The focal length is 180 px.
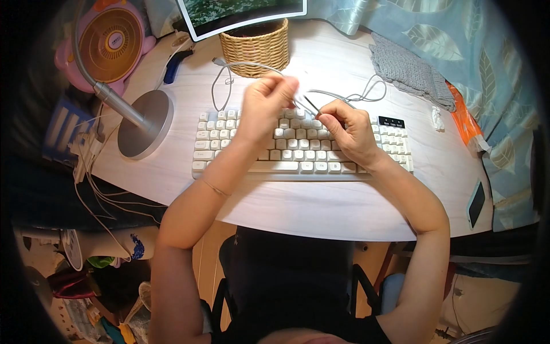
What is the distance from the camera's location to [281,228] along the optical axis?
0.896 ft

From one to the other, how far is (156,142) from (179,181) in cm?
10.4

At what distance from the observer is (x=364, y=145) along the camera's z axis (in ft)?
0.716

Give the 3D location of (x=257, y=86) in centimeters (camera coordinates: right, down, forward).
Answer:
(-2.5, -10.7, 20.6)

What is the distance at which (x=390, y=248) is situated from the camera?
99.4 cm

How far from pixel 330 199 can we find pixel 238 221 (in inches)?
6.14

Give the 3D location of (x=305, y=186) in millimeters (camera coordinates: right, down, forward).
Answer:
(47, 27, 287)

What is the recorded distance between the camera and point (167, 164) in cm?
30.6

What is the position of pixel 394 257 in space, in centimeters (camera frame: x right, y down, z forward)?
(83.1, 61.9, 92.1)

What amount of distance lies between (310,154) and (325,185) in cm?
5.9

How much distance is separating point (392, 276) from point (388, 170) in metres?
0.336

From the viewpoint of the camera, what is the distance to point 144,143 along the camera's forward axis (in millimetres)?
303

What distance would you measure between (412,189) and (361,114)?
15.6cm

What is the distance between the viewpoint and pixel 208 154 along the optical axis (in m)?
0.279

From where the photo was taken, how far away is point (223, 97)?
13.07 inches

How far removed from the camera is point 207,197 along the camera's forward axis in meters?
0.226

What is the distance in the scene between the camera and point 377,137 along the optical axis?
284mm

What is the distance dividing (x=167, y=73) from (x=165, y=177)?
275 millimetres
